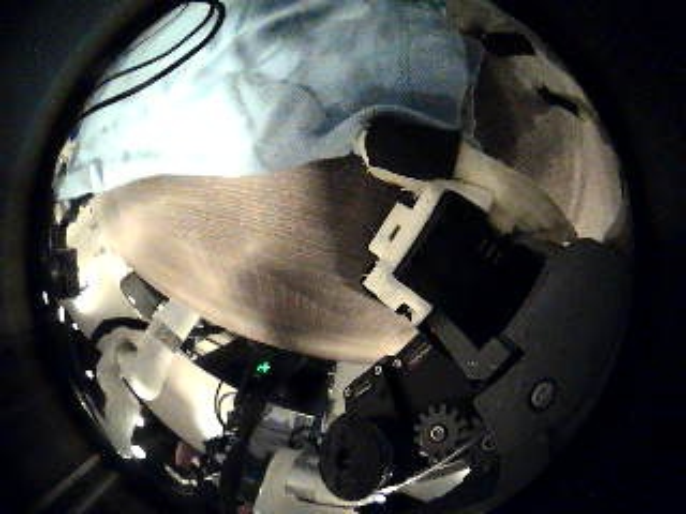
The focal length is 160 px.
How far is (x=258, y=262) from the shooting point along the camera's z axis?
0.09m

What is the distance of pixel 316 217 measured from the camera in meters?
0.07

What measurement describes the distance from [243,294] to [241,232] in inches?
2.48

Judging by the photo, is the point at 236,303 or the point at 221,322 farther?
the point at 221,322

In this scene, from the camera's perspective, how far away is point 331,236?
7.3cm

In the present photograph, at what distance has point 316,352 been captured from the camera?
6.42 inches

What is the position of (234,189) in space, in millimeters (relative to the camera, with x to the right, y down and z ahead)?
(-49, -30, 66)

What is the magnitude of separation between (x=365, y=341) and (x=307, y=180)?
0.430 ft

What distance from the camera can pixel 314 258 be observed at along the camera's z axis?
8.2cm

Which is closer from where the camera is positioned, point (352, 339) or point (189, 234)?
point (189, 234)

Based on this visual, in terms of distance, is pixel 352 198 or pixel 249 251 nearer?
pixel 352 198

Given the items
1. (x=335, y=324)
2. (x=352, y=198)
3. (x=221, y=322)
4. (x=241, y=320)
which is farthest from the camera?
(x=221, y=322)

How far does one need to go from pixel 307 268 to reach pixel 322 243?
20 millimetres

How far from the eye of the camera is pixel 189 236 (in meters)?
0.09

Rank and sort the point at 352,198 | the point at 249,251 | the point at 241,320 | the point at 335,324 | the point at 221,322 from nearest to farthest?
the point at 352,198 → the point at 249,251 → the point at 335,324 → the point at 241,320 → the point at 221,322

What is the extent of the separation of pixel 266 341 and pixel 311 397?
0.27 m

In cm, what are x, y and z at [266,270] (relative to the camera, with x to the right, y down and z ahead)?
(-4.4, 1.1, 9.5)

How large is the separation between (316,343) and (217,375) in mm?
381

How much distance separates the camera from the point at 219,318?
16.7 cm

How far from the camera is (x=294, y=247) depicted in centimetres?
8.0

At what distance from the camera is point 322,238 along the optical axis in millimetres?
75

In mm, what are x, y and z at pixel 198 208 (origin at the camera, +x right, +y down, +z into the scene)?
(-84, -27, 76)

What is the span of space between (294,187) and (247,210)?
0.03m
